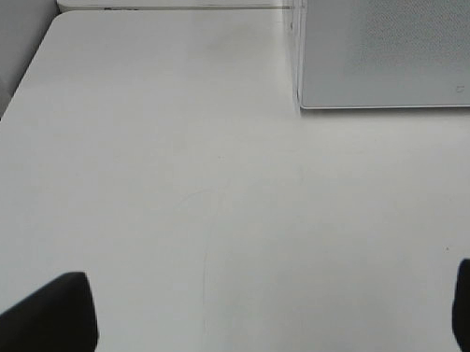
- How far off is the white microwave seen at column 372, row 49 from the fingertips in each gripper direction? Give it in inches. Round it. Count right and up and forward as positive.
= [4, 2, 16]
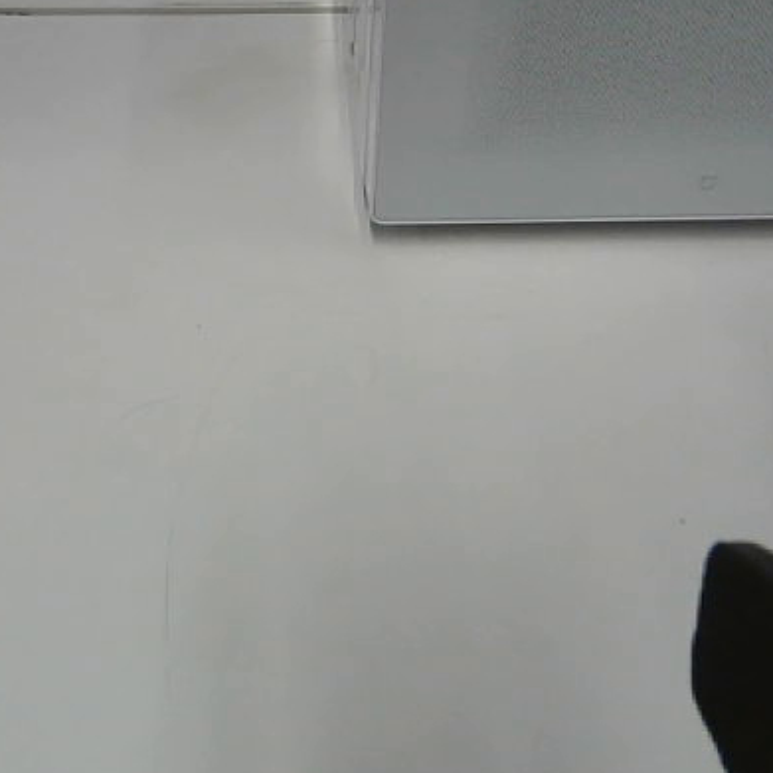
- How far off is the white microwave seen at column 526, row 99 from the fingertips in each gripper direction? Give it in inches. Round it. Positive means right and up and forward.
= [4, 2, 16]
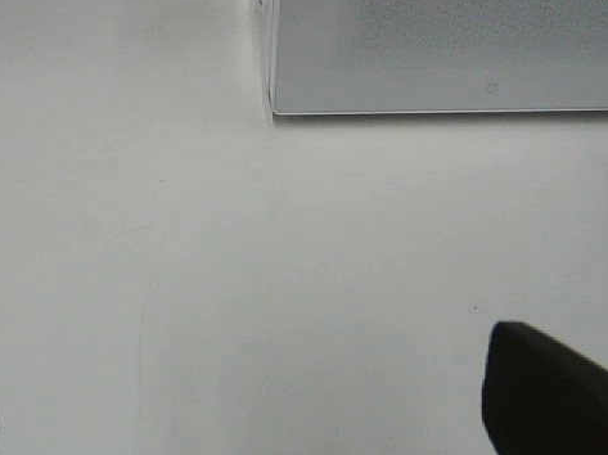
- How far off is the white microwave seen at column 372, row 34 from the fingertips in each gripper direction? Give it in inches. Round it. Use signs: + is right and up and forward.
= [4, 2, 16]
